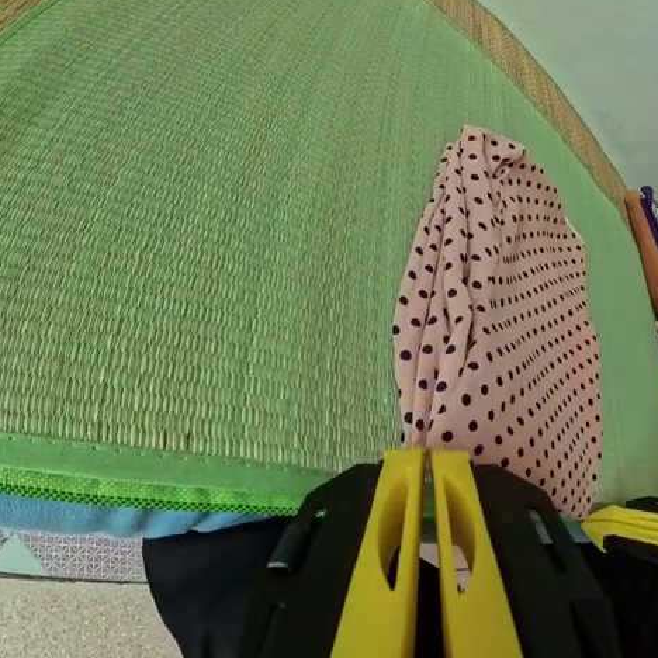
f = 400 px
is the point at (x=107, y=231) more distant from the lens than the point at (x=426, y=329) no
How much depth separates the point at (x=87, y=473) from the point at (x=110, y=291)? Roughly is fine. 2 inches
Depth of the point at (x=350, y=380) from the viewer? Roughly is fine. 13 inches
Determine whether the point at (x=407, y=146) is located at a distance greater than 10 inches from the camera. yes
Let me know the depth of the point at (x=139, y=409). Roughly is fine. 9 inches
